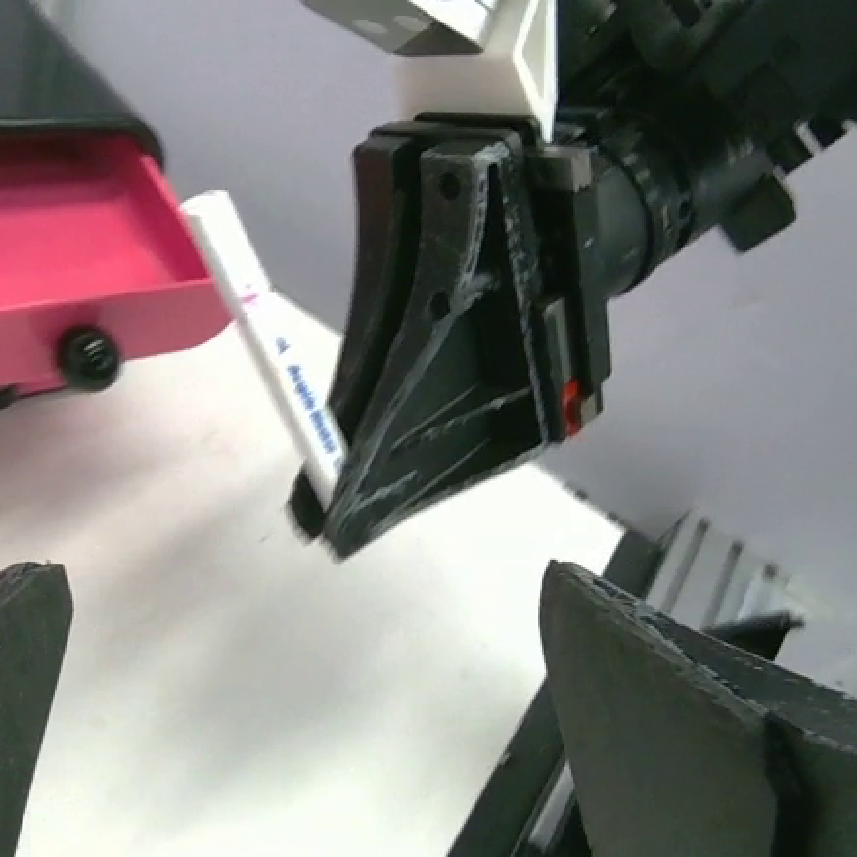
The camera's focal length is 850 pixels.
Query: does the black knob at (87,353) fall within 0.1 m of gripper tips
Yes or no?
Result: No.
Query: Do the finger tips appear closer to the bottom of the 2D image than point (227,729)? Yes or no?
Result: No.
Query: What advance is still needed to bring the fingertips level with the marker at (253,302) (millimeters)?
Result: The approach depth from the fingertips to the marker at (253,302) is about 100 mm.
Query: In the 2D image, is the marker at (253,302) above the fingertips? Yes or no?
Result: Yes.
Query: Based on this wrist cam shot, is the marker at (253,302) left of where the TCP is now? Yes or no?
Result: Yes.
